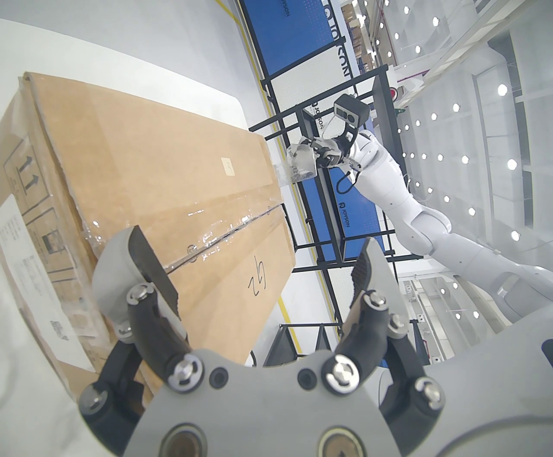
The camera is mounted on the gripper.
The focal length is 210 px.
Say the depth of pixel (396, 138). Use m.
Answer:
Roughly 0.77 m
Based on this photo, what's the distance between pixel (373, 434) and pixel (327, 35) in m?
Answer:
Roughly 3.33 m
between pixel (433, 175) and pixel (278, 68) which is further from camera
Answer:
Pixel (433, 175)
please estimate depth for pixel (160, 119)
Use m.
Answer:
Roughly 0.16 m
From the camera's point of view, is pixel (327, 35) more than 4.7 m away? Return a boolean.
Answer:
False
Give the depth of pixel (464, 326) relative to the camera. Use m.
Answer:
Roughly 3.64 m
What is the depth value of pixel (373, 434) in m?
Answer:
Roughly 0.05 m
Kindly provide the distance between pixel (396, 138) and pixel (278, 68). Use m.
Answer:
Roughly 2.56 m
